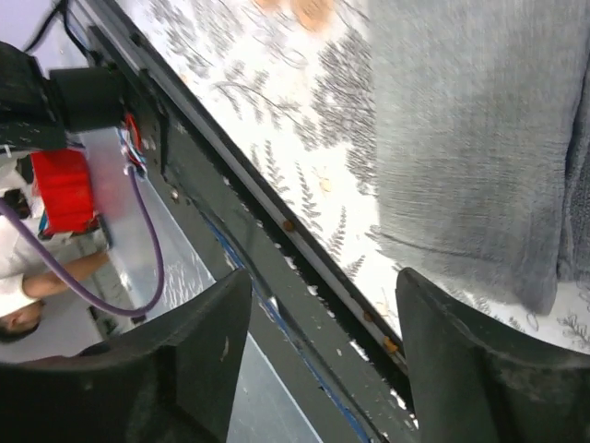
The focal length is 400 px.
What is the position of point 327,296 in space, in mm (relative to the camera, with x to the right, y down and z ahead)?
(21, 48, 254)

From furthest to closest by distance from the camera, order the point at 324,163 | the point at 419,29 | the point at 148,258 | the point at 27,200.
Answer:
the point at 27,200, the point at 148,258, the point at 324,163, the point at 419,29

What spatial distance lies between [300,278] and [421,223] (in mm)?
115

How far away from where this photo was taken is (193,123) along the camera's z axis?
0.349 metres

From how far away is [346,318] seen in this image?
0.244 meters

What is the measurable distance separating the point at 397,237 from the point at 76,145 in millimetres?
747

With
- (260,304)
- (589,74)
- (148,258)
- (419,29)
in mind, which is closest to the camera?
(589,74)

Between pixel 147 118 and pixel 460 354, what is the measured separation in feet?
1.253

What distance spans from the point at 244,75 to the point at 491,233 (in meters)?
0.177

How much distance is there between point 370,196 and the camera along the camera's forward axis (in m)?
0.192

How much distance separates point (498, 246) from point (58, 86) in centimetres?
40.7

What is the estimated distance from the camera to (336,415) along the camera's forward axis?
0.909 ft

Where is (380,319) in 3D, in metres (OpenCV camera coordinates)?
(0.047, 0.054, 0.216)

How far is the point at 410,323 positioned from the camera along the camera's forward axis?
4.72 inches

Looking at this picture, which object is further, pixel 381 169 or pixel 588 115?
pixel 381 169

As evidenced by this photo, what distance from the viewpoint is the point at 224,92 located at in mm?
279

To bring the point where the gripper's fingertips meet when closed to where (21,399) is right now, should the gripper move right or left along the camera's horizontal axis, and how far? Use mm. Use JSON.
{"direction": "left", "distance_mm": 40}

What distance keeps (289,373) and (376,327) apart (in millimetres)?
124

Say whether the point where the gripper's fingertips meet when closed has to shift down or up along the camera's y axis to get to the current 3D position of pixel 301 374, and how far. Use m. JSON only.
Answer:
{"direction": "down", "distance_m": 0.096}

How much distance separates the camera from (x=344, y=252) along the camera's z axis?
222 millimetres

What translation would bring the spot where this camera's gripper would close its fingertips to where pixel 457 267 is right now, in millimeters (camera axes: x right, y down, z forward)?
(57, -1, 13)

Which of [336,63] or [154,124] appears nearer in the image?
[336,63]

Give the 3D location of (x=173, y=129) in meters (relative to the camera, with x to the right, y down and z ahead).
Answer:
(-0.110, -0.084, 0.374)

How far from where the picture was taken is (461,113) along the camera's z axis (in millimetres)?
142

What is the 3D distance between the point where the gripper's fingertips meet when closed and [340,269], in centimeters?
8.5

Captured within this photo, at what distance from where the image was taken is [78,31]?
500mm
